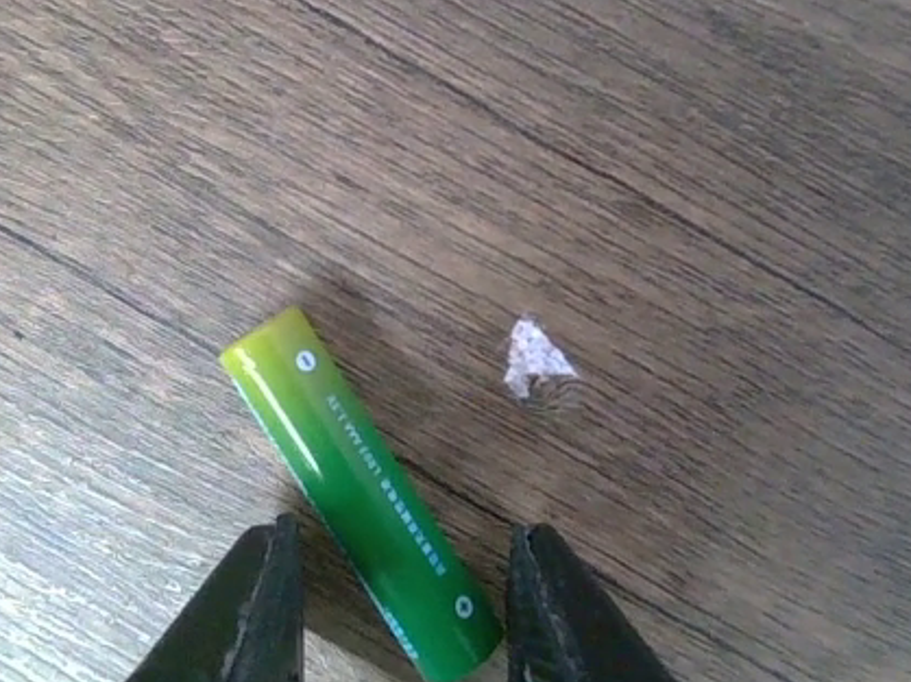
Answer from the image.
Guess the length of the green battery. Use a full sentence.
From one end to the other, the green battery is roughly 4.3 cm.
